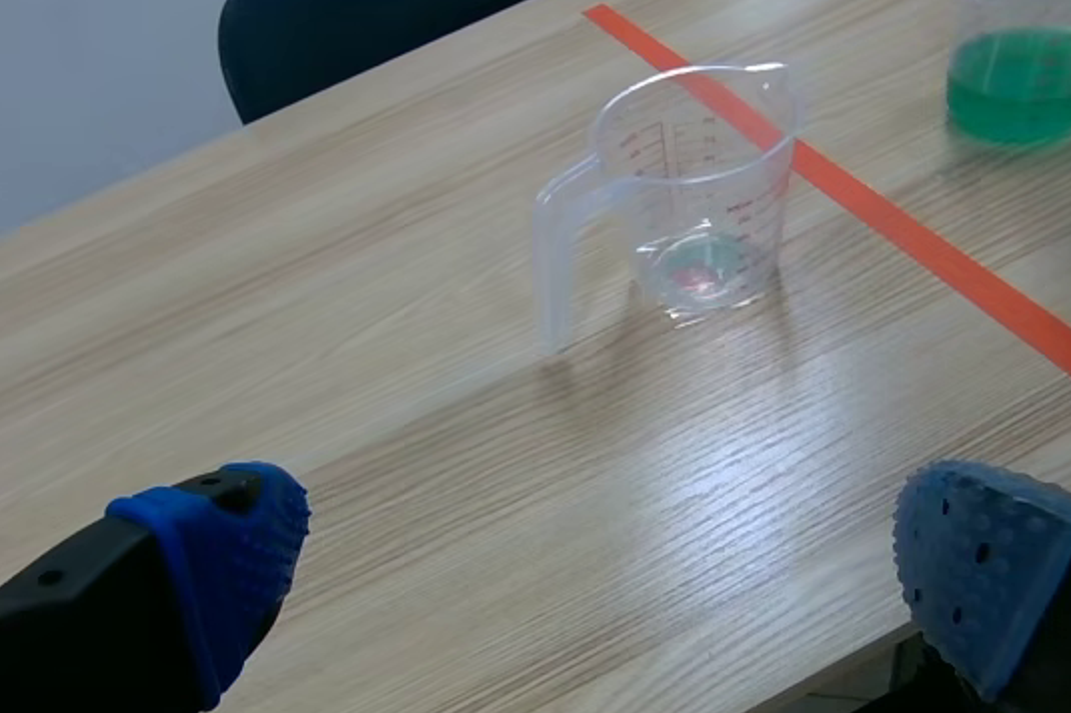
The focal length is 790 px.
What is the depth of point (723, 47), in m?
0.54
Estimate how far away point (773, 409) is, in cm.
34.8
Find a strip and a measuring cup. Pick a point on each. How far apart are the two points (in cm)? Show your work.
Strip: at (1037, 325), depth ≈ 34.2 cm
Measuring cup: at (695, 191), depth ≈ 32.9 cm
Difference in the image plane ≈ 16.2 cm
Depth difference = 34.2 - 32.9 = 1.3 cm
Total distance = √(difference in the image plane² + depth difference²) = √(16.2² + 1.3²) = 16.3 cm
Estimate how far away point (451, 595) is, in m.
0.33
